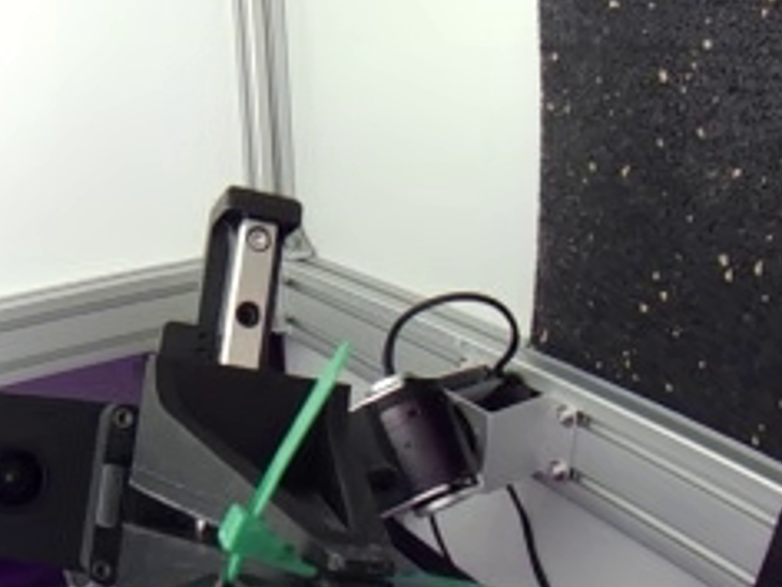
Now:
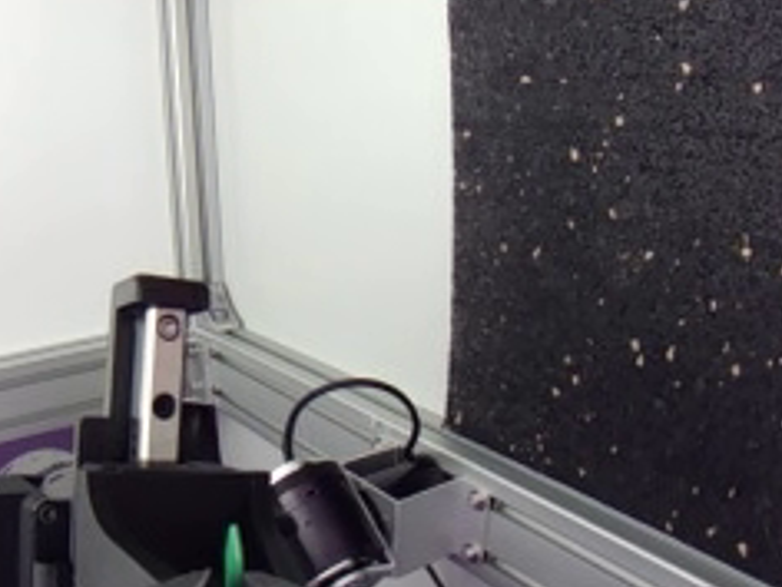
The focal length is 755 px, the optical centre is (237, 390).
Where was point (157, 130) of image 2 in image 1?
[229, 60]
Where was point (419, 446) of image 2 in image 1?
[510, 362]
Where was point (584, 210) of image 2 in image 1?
[673, 129]
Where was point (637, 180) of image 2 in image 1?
[725, 101]
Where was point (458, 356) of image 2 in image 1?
[545, 274]
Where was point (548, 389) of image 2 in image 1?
[636, 305]
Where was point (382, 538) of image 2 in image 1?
[473, 458]
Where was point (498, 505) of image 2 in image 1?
[586, 421]
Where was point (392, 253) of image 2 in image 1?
[476, 175]
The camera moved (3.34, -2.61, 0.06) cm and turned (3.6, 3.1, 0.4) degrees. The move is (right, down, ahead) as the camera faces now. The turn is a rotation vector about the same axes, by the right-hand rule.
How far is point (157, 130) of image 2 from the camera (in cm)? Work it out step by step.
Same point in image 1: (229, 60)
Lens distortion: too large to triangulate
Depth by eye ~ 74.7 cm
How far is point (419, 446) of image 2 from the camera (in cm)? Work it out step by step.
Same point in image 1: (510, 362)
Lens distortion: too large to triangulate
Depth by eye ~ 50.1 cm
